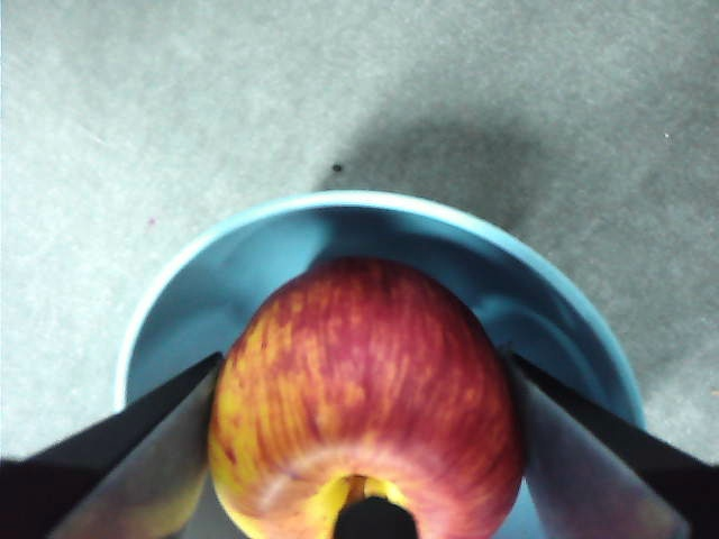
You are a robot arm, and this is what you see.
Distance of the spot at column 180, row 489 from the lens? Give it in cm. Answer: 10.1 cm.
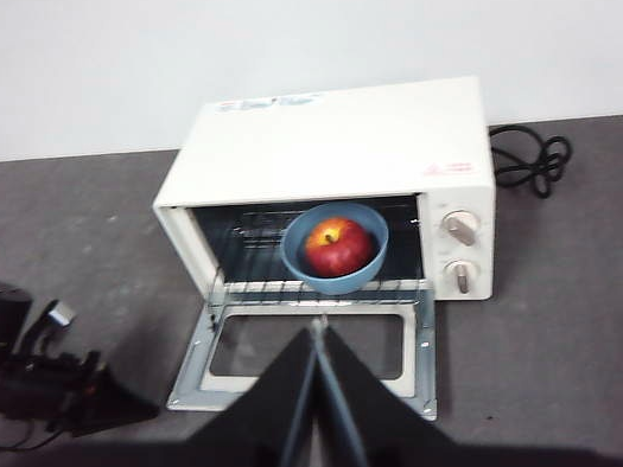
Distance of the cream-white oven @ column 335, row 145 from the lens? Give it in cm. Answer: 59.4 cm.
